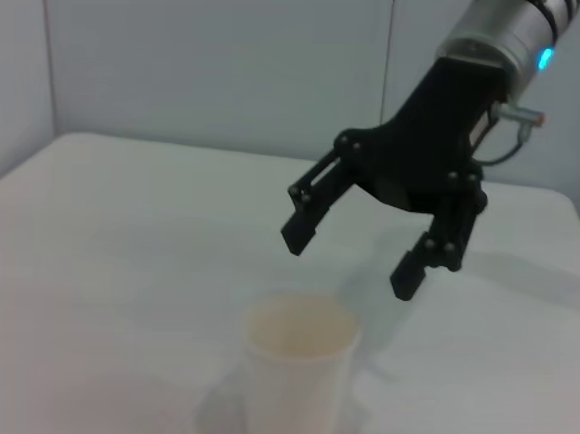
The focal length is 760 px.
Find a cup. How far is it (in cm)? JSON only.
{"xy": [303, 335], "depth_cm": 46.0}
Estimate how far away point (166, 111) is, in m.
0.89
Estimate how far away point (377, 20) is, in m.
0.81
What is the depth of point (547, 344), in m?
0.59
